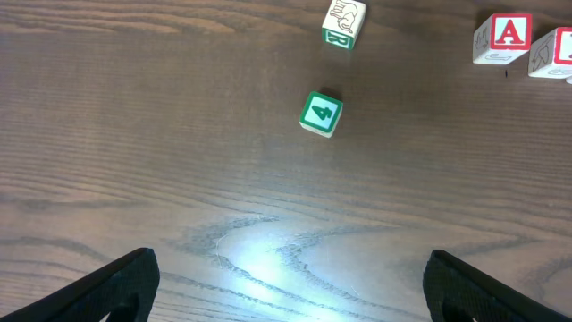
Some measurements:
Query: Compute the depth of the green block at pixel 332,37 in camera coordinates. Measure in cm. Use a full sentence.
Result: Looking through the camera, the green block at pixel 332,37 is about 26.3 cm away.
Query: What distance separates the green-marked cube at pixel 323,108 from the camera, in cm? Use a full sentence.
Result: From the lens, the green-marked cube at pixel 323,108 is about 24.8 cm away.
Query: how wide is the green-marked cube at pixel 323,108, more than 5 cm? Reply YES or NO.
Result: NO
